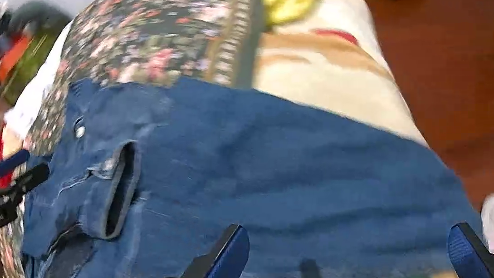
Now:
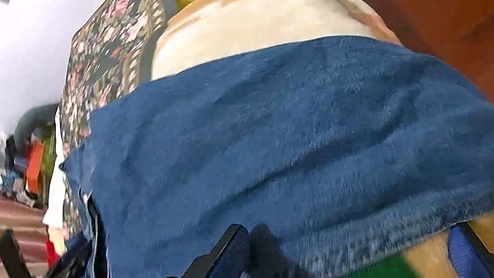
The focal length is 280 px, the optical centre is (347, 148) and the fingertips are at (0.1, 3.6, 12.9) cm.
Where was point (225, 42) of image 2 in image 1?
[335, 100]
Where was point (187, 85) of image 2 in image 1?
[310, 120]
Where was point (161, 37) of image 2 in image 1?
[261, 49]
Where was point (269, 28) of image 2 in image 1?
[367, 108]
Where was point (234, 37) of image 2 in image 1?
[342, 100]
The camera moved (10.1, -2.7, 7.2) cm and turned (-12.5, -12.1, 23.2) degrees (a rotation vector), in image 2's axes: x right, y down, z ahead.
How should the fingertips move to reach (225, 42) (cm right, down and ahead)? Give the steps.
Same point in image 1: (335, 100)
Lens distortion: too large to triangulate
Depth by eye ~ 18.2 cm
Right of the camera ~ -9.0 cm
Down from the camera ~ -7.8 cm
From the fingertips = (right, down, depth) - fingertips = (-9.0, -7.8, 18.2) - (0.1, 3.6, 12.9) = (-9.1, -11.4, 5.3) cm
Would the fingertips close on that exact spot? no
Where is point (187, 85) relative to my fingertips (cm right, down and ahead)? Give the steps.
Same point in image 1: (310, 120)
Lens distortion: too large to triangulate
Depth by eye ~ 15.7 cm
Right of the camera ~ -10.5 cm
Down from the camera ~ -4.1 cm
From the fingertips = (right, down, depth) - fingertips = (-10.5, -4.1, 15.7) - (0.1, 3.6, 12.9) = (-10.6, -7.7, 2.8) cm
Would the fingertips close on that exact spot? no
